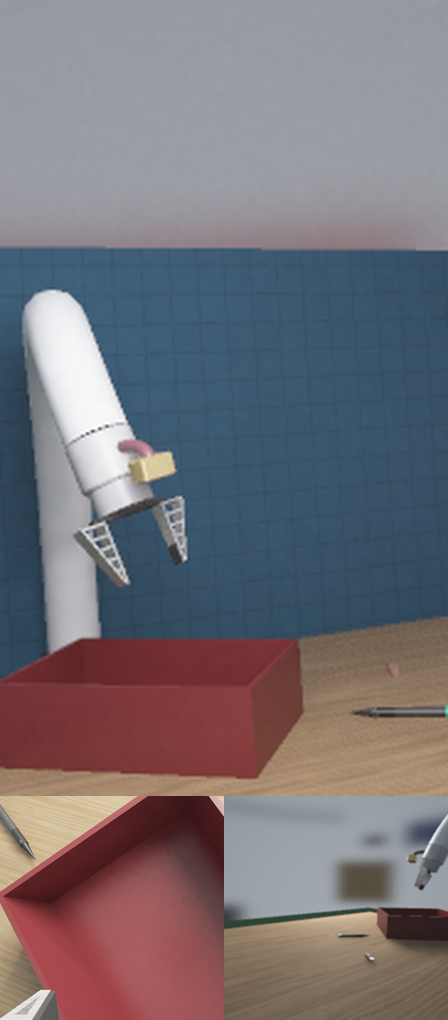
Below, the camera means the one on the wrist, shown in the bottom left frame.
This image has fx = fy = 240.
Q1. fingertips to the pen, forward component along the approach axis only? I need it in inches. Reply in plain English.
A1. The along-axis distance from the fingertips to the pen works out to 9.1 inches.

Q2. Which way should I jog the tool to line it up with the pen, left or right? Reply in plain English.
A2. Relative to the gripper, the pen is on the left.

